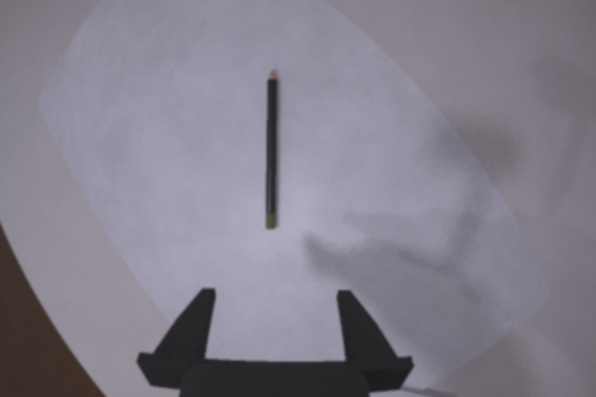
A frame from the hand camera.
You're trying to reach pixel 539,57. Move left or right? Right.
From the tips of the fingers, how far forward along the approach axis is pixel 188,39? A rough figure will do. Approximately 200 mm.
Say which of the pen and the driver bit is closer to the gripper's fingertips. The pen.
